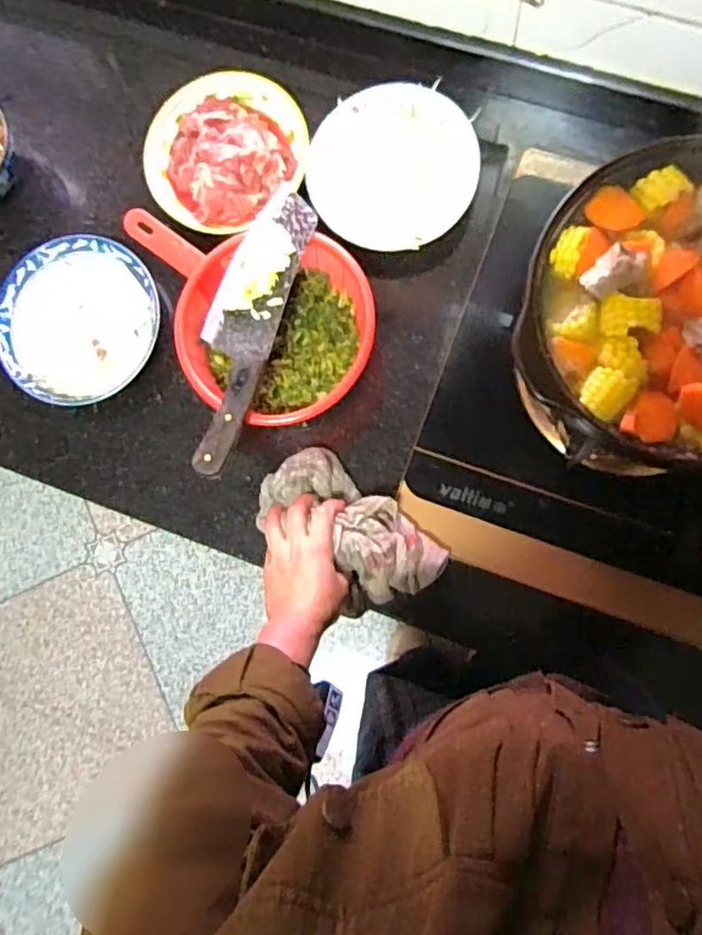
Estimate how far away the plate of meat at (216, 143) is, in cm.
67.7
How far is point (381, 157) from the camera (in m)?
0.650
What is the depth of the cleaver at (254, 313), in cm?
59.7
